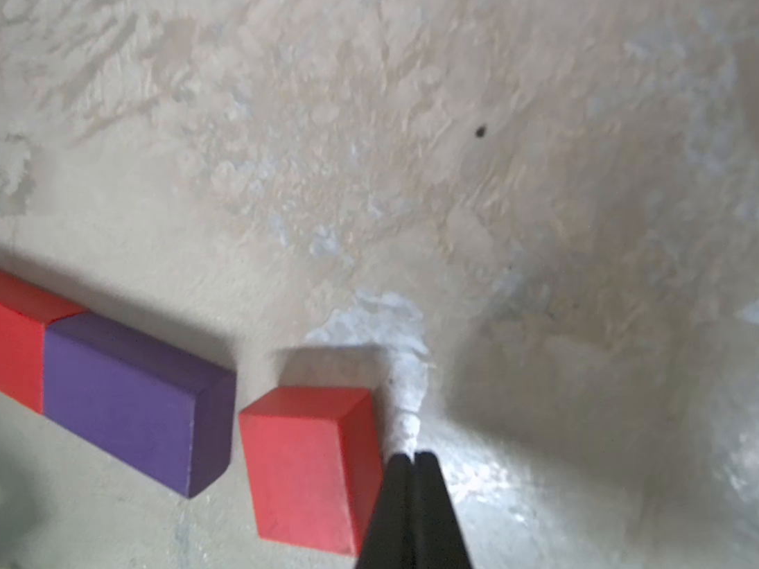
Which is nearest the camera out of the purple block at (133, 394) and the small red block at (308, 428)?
That's the small red block.
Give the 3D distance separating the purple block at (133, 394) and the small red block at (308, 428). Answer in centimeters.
roughly 5.8 cm
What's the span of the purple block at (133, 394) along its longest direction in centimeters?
Around 6.4 cm long.
